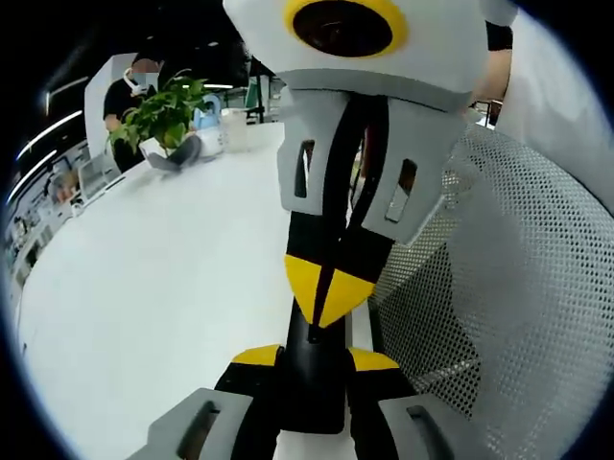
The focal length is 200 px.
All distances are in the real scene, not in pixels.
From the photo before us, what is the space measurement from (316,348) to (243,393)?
0.053 m

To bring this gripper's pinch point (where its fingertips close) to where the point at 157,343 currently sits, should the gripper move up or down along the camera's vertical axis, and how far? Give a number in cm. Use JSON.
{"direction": "down", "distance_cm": 2.8}

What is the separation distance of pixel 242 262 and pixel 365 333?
0.129m

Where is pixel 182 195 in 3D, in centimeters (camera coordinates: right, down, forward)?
(-25.3, -9.7, 31.1)

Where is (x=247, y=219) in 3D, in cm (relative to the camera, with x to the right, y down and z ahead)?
(-8.8, -3.5, 24.4)

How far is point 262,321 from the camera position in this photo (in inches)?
5.52

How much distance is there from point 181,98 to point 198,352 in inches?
25.28

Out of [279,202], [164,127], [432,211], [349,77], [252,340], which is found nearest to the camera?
[349,77]

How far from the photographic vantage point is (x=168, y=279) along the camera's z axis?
16.5cm

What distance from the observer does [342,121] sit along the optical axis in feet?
0.237

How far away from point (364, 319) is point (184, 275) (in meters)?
0.172

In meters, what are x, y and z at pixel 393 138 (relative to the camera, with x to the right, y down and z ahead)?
(0.030, -0.043, 0.067)

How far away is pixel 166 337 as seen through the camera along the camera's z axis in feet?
0.388

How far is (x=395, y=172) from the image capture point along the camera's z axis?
7.2cm

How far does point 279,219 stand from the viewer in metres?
0.243

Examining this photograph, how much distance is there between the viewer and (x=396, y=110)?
62mm

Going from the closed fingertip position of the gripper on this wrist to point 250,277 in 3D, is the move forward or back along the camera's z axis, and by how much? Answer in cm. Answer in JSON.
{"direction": "forward", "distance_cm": 4.9}

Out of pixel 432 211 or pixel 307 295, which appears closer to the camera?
pixel 432 211

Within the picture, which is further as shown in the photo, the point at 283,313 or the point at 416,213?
the point at 283,313

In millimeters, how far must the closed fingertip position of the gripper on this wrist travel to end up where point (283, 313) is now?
32

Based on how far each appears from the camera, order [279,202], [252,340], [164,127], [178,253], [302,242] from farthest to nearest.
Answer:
1. [164,127]
2. [279,202]
3. [178,253]
4. [252,340]
5. [302,242]

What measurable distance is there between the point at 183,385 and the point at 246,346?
59 millimetres

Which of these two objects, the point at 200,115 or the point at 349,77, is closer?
the point at 349,77

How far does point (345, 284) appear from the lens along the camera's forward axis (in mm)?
94

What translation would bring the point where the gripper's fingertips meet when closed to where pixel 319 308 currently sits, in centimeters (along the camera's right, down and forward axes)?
(0.4, -1.6, -1.3)

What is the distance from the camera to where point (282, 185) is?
0.299 ft
